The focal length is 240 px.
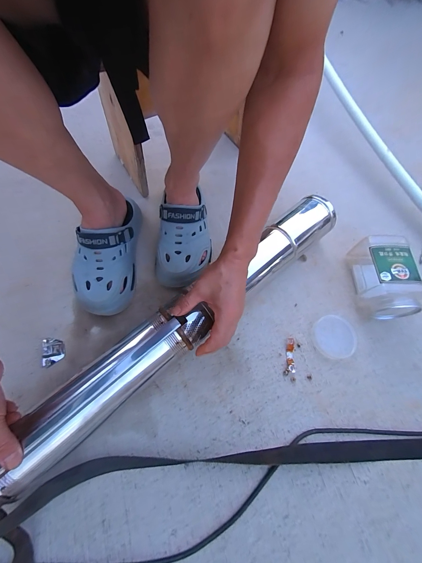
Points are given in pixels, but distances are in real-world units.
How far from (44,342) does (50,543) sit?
282mm

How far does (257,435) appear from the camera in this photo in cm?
40.4

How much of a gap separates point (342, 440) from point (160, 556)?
321 millimetres

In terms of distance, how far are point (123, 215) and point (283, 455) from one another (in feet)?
1.672

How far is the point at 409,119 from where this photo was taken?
2.619 ft

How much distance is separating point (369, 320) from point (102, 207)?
550mm

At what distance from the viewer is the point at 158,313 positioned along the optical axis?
1.311 feet

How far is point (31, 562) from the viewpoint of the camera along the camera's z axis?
0.316m

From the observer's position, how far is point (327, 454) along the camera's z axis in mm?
399

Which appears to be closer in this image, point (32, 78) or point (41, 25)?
point (32, 78)

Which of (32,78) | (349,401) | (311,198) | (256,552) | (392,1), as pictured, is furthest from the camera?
(392,1)

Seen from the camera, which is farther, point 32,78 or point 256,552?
point 256,552

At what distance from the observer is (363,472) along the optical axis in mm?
393

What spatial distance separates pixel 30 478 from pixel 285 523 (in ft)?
1.182

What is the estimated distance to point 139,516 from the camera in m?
0.352

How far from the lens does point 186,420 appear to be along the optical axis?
40.4 centimetres

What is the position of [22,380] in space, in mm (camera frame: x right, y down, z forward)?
(-317, 167, 408)

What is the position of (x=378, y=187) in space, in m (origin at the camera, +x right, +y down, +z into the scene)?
(0.437, -0.246, 0.635)

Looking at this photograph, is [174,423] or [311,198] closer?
[174,423]

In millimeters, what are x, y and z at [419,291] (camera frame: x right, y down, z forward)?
(377, 18, 439)

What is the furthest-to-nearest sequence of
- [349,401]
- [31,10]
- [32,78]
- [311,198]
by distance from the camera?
[311,198], [349,401], [31,10], [32,78]

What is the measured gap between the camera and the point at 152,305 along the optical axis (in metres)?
0.485

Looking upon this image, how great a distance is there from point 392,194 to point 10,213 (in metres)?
0.927
